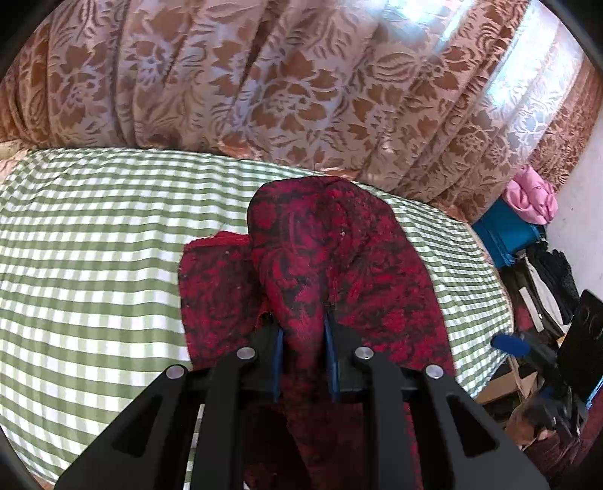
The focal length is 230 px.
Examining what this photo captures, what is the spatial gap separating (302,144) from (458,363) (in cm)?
56.6

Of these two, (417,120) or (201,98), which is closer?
(201,98)

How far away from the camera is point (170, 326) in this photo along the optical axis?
0.198 m

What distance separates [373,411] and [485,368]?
558 mm

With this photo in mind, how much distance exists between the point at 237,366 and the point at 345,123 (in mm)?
530

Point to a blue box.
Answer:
(504,233)

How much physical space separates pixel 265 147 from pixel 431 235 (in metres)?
0.501

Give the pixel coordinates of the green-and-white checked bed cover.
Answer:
(93,244)

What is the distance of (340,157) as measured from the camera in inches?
21.55

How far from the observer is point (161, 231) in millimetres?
261

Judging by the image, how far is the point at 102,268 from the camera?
200 mm

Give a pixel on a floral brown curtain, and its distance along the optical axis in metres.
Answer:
(282, 83), 0.353 metres

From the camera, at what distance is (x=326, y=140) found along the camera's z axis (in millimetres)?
511

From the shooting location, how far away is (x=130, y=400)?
13.5 cm

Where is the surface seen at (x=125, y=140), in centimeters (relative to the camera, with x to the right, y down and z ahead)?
(-36.3, -23.5, 33.4)

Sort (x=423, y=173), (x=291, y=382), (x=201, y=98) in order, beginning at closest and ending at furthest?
(x=291, y=382) → (x=201, y=98) → (x=423, y=173)

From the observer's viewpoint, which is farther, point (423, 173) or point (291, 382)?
point (423, 173)

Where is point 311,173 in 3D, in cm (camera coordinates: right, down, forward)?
(2.4, -18.4, 50.7)

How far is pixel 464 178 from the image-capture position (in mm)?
620

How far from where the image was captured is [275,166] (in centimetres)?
46.6
